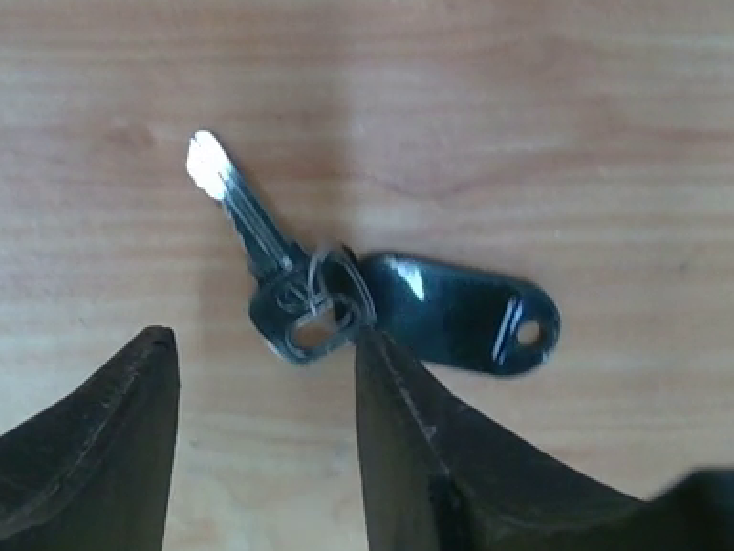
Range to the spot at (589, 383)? 189 millimeters
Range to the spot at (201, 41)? 158 millimeters
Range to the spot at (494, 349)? 181 millimeters
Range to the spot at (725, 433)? 197 millimeters
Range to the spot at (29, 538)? 59 millimeters
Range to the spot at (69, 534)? 70 millimeters
